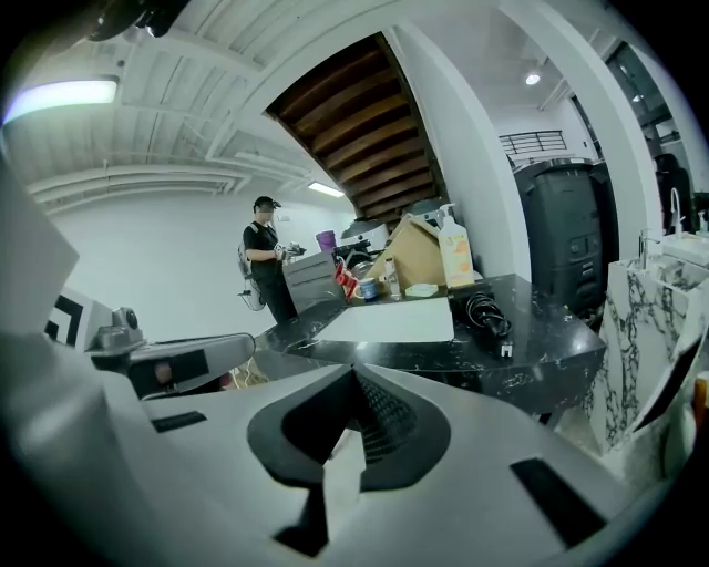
How much farther the spot at pixel <389, 152> is than the spot at pixel <352, 316> from the camera: one hundred eight centimetres.
The distance from the camera to the spot at pixel <224, 265> exceeds that to the spot at pixel <289, 267> by seventy-one centimetres.
The segment joining the spot at pixel <224, 265> and the spot at pixel <327, 257> has a length of one hundred eighty-two centimetres.
From the viewpoint of this photo, the spot at pixel <290, 266> is one hundred twenty-two centimetres away.
The image puts the spot at pixel <447, 267> at a depth of fifty-five centimetres.
